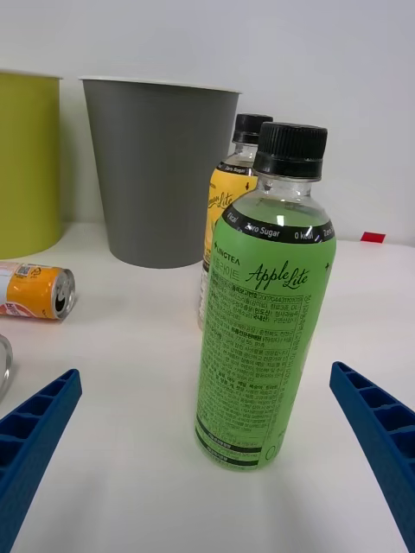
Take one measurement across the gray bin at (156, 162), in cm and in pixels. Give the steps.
Physical size ≈ 22.5 cm
Opposite edges: (139, 265), (160, 83)
Apparent size = sqrt((160 - 139)^2 + (265 - 83)^2) = 183 px
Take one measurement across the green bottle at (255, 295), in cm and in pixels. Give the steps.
Physical size ≈ 5.7 cm
Opposite edges: (208, 291), (321, 302)
Apparent size = sqrt((321 - 208)^2 + (302 - 291)^2) = 114 px
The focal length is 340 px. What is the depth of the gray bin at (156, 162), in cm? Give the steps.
Distance from the camera = focal length * physical size / apparent size = 340 * 22.5 / 183 = 41.8 cm
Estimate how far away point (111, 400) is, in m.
0.26
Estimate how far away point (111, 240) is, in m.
0.49
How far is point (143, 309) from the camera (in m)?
0.38
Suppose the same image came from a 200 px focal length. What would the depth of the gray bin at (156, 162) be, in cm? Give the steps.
Distance from the camera = focal length * physical size / apparent size = 200 * 22.5 / 183 = 24.6 cm
